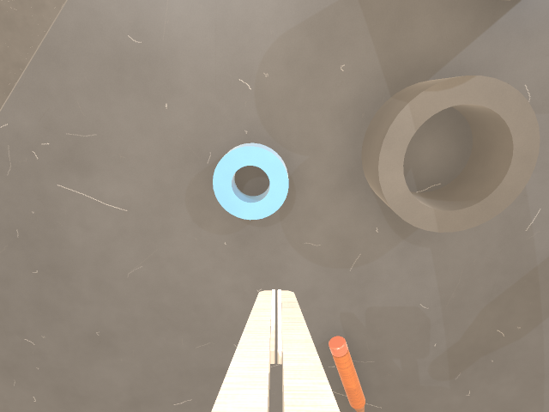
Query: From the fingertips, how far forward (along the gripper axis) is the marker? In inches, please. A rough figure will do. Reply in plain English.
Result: The along-axis distance from the fingertips to the marker works out to 6 inches.
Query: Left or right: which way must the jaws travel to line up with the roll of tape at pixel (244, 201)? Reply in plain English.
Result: With respect to the fingers, the roll of tape at pixel (244, 201) is located on the left.
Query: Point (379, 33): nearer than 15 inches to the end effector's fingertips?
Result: Yes
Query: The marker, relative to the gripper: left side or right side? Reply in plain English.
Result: To grasp the marker, the jaws have to slide right.
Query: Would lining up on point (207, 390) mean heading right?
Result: No
